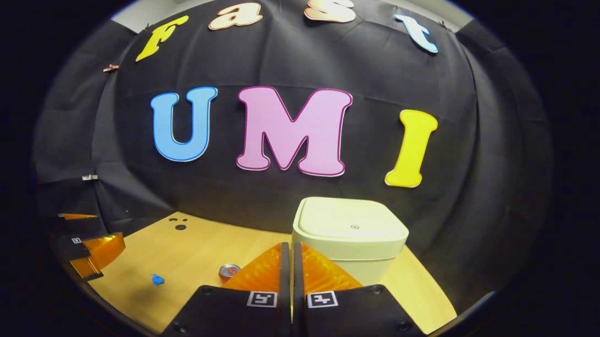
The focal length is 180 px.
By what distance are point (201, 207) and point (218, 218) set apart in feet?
0.326

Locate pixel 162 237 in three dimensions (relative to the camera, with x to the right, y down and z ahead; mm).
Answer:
(-560, 324, 508)

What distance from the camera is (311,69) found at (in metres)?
0.464

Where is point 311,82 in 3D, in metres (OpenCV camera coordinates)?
(0.037, -0.297, 0.476)

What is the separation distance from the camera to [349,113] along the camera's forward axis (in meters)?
0.498

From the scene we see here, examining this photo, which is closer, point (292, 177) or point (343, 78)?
point (343, 78)

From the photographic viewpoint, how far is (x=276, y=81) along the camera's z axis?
1.579ft

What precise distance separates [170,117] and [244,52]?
0.379 meters

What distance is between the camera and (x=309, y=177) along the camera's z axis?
57.3cm

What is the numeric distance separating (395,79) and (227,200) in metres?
0.791

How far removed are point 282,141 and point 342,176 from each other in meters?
0.230

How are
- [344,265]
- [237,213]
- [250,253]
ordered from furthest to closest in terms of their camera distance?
[237,213]
[250,253]
[344,265]

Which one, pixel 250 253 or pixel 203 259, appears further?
pixel 250 253

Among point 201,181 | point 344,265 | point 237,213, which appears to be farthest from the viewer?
point 237,213

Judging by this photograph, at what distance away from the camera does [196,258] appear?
45.0 cm

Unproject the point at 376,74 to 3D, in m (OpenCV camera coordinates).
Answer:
(0.246, -0.336, 0.450)

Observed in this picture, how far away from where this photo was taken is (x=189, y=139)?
544 millimetres

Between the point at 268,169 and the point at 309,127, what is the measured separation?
20.1cm

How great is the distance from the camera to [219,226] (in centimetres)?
70.9

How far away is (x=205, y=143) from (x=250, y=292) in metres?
0.597

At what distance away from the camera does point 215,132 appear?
540mm

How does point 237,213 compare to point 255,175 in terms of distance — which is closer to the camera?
point 255,175

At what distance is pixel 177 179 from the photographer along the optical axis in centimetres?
61.1
